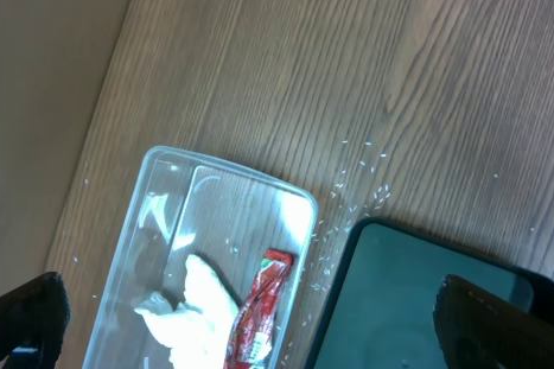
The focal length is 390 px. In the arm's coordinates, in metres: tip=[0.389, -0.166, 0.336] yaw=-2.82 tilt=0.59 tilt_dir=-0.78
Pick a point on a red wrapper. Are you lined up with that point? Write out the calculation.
Red wrapper: at (248, 345)
Where the gripper would land: (343, 214)
Gap right in the image: about -0.097 m
Gap up in the image: about -0.139 m
Image right, in the arm's axes = (cos(yaw), sin(yaw)) = (cos(-2.82), sin(-2.82)) = (-0.949, -0.316)
Image up, in the arm's axes = (-sin(yaw), cos(yaw)) = (0.316, -0.949)
Move = gap right * image right + gap up * image up = -0.097 * (-0.949, -0.316) + (-0.139) * (0.316, -0.949) = (0.048, 0.163) m
Target = tip + move = (0.389, -0.166) + (0.048, 0.163) = (0.437, -0.003) m
Distance to move = sqrt(0.048^2 + 0.163^2) = 0.170 m
Lined up (within 0.02 m)? 0.170 >= 0.02, so no
